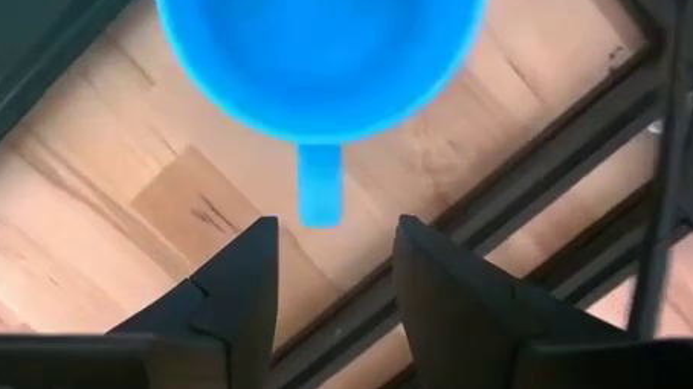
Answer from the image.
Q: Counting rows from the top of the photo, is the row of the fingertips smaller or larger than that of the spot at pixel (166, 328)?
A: smaller
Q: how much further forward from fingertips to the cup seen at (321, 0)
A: 112 millimeters
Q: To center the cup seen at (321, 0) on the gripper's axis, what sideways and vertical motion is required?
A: right: 3 millimeters, up: 42 millimeters
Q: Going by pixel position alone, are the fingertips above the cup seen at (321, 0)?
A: no
